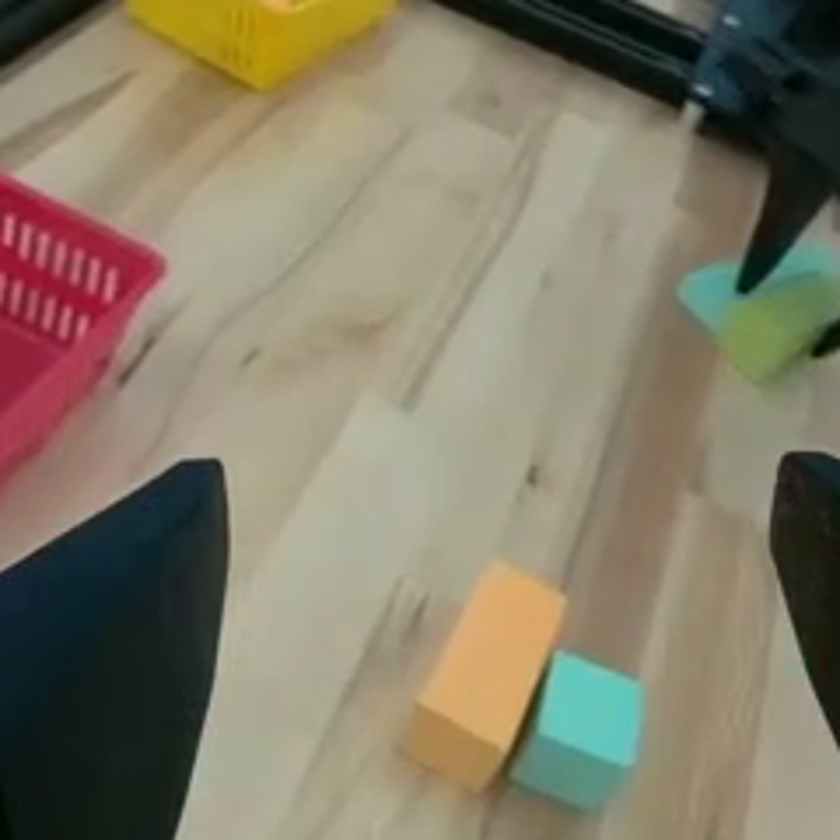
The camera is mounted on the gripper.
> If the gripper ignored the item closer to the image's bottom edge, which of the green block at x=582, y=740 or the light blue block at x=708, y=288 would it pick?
the light blue block
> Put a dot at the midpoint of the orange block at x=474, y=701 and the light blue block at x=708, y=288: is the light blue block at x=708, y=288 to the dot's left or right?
right
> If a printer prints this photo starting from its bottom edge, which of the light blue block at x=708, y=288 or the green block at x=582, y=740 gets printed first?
the green block
